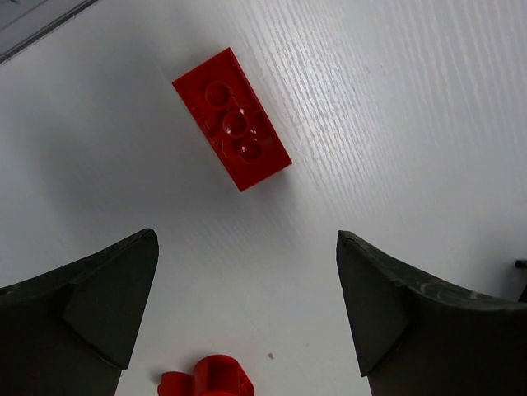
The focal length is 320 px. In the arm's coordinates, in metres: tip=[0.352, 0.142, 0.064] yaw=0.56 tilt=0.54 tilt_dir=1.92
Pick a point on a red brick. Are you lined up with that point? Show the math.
Red brick: pixel (232, 142)
Spot straight below the gripper: (238, 199)
Gap right in the image ≈ -0.004 m
Gap up in the image ≈ 0.038 m
Image right, in the arm's axes = (cos(yaw), sin(yaw)) = (cos(0.56), sin(0.56)) = (0.847, 0.531)
Image up, in the arm's axes = (-sin(yaw), cos(yaw)) = (-0.531, 0.847)
Move = gap right × image right + gap up × image up = -0.004 × (0.847, 0.531) + 0.038 × (-0.531, 0.847) = (-0.024, 0.030) m
Goal = tip + move = (0.352, 0.142) + (-0.024, 0.030) = (0.328, 0.172) m
Distance to move = √((-0.024)² + 0.030²) = 0.038 m
Lined up (within 0.02 m)? 0.038 ≥ 0.02, so no
